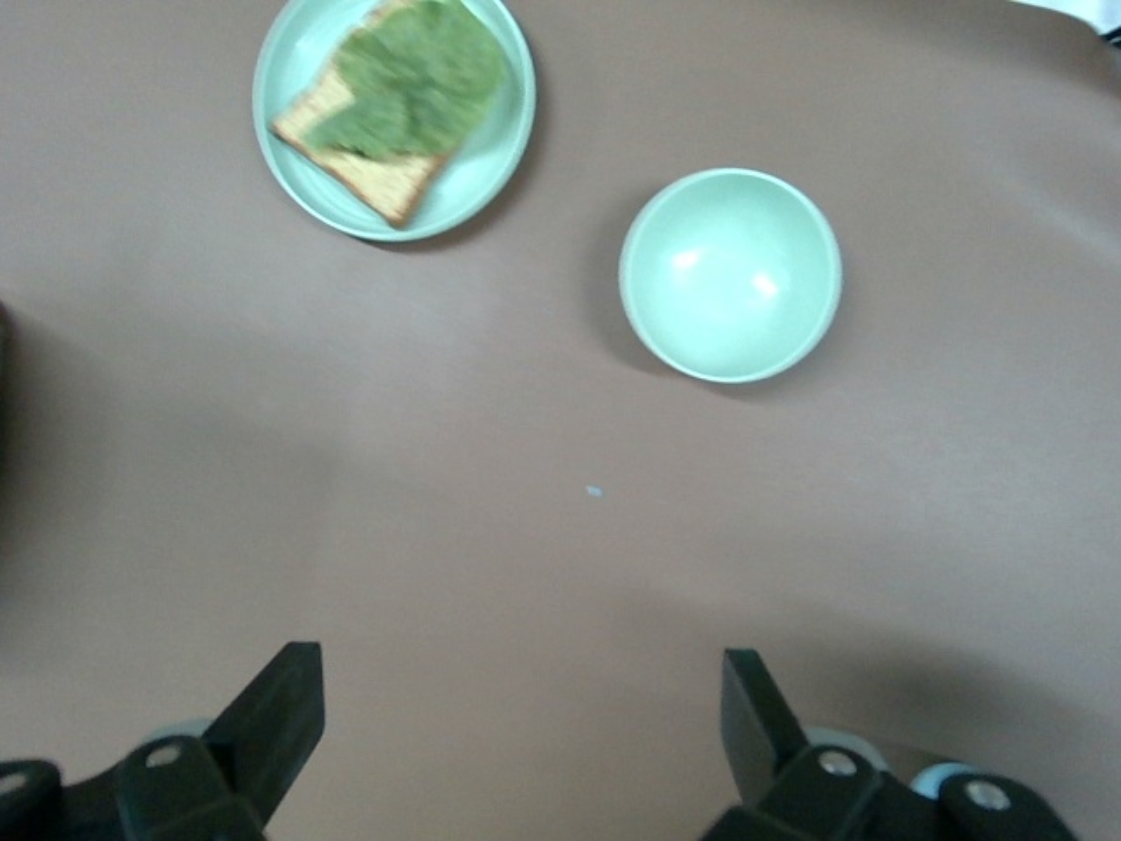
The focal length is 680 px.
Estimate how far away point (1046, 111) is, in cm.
46.2
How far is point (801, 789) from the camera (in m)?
0.098
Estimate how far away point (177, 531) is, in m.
0.522
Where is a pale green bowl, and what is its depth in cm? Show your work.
Pixel: (731, 274)
Edges: (619, 275), (841, 275)
Size in pixels = 841 - 619 = 222 px
Real size ≈ 13.9 cm
Depth = focal length * real size / size in pixels = 680 * 13.9 / 222 = 42.6 cm
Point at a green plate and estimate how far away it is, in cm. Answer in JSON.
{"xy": [493, 167], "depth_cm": 48.0}
